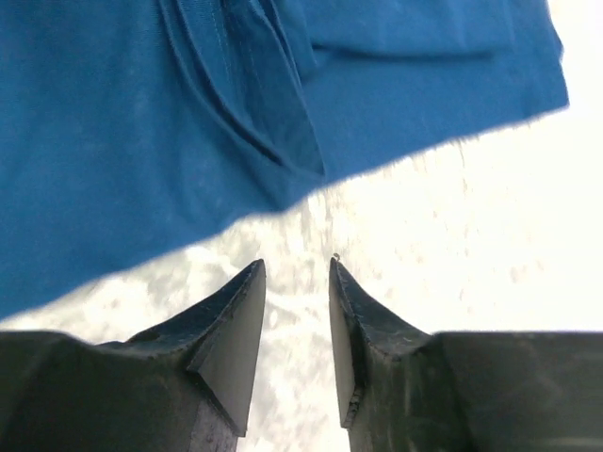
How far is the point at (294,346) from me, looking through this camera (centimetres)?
26.0
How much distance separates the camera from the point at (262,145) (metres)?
0.200
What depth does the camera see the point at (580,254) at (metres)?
0.381
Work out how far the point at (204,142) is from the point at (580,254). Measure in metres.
0.393
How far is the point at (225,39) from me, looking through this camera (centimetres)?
18.1
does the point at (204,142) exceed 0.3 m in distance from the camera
No.
